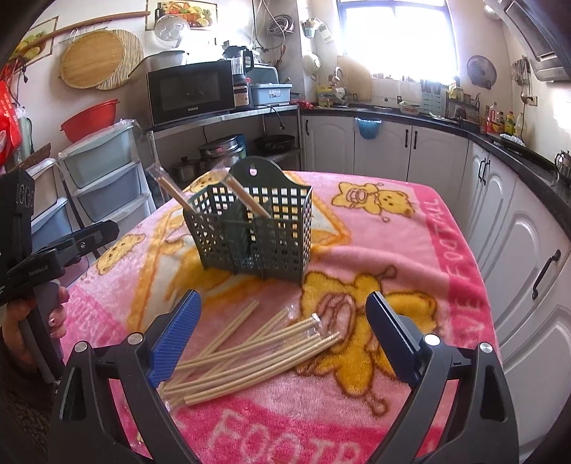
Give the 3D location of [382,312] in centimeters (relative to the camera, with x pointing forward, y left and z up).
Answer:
(9.0, -4.6, -3.6)

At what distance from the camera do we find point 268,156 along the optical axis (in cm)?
144.4

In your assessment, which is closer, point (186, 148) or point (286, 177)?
point (286, 177)

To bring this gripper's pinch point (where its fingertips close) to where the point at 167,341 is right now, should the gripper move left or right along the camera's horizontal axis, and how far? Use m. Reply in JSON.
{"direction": "left", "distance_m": 0.049}

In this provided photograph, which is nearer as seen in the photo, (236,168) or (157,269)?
(236,168)

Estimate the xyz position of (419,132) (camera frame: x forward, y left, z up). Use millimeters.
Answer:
(1104, -879, 664)

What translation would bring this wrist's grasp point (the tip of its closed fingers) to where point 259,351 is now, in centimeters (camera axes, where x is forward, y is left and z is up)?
(9.6, 2.9, -9.8)

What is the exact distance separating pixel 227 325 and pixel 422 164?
1.50 metres

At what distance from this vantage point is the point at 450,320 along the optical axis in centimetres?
21.7

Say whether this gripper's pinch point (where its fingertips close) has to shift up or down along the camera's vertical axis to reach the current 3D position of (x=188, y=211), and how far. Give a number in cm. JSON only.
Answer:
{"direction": "up", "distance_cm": 7.1}

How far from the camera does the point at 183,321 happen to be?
0.09 meters

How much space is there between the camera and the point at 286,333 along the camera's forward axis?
9.41 inches

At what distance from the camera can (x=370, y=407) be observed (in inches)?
6.12

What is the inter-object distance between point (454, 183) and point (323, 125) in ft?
3.41

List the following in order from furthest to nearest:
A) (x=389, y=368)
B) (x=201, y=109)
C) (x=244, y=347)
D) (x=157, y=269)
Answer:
(x=201, y=109) > (x=157, y=269) > (x=244, y=347) > (x=389, y=368)

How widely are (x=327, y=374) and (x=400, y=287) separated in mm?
166

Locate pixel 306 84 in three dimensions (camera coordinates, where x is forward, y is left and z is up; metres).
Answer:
(1.614, -0.200, 1.341)

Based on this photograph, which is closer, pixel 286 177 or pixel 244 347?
pixel 244 347

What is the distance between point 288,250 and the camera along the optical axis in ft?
0.93

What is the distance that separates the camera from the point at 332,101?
1602 millimetres

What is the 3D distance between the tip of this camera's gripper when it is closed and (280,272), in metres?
0.18

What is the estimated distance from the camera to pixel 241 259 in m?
0.33

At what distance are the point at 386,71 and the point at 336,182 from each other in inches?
67.80

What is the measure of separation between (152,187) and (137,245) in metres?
0.63

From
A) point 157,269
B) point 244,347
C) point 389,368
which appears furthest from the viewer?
point 157,269

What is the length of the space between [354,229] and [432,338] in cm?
36.1

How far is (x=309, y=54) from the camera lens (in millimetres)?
1457
